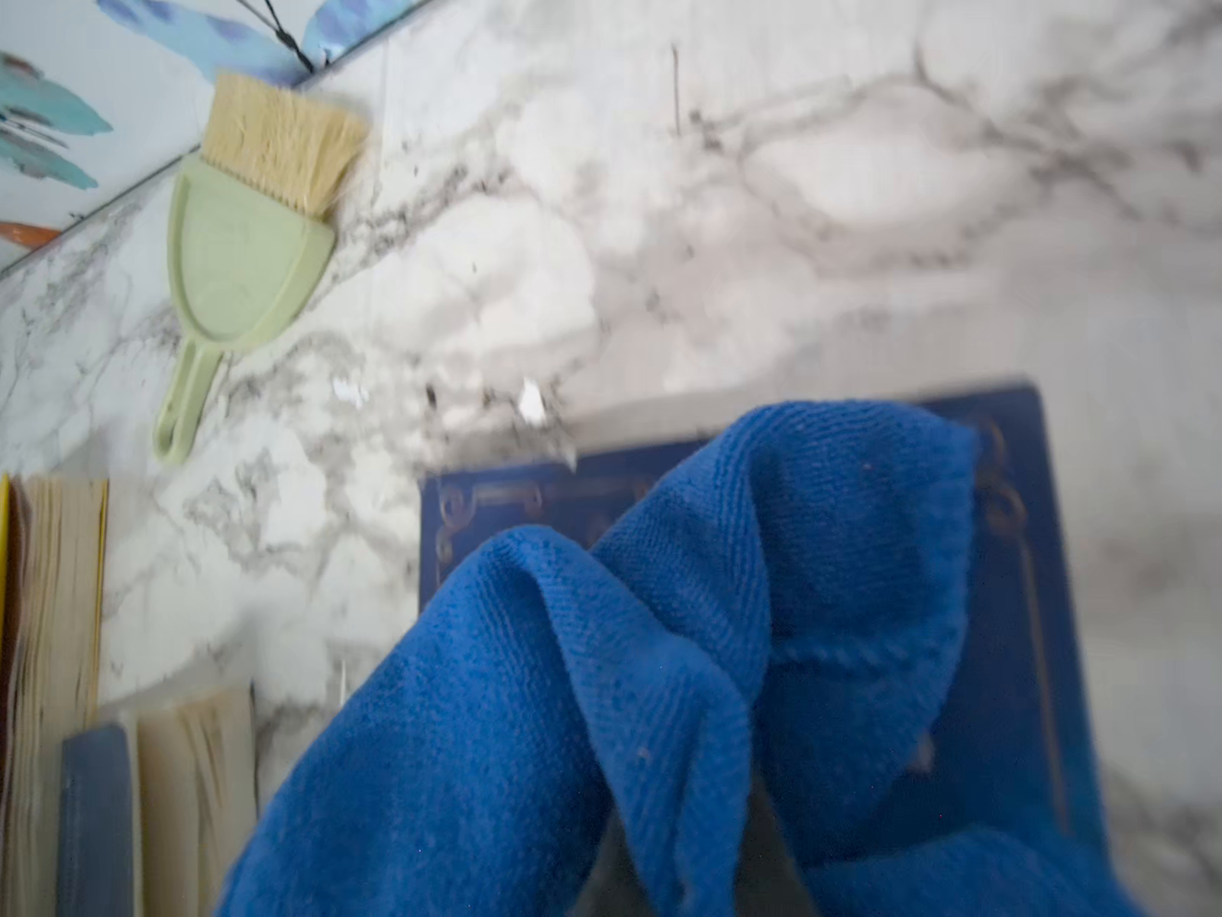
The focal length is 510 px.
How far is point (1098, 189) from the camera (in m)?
0.094
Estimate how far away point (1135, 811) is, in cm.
8.3
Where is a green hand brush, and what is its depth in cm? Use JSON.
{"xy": [253, 240], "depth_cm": 20.7}
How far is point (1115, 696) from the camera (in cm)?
8.5
